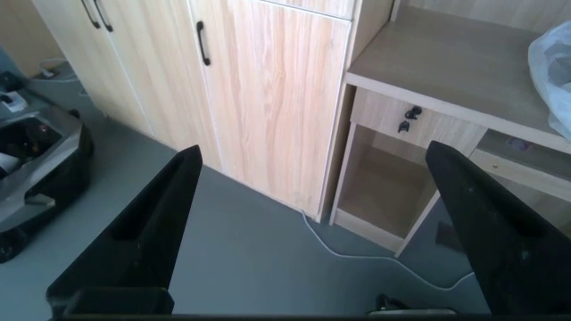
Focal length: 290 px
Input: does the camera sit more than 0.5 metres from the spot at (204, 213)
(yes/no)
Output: yes
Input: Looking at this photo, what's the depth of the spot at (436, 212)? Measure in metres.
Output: Maybe 1.099 metres.
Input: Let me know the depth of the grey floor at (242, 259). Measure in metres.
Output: I'd estimate 0.993 metres.
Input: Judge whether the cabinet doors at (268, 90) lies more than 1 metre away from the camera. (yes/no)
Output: no
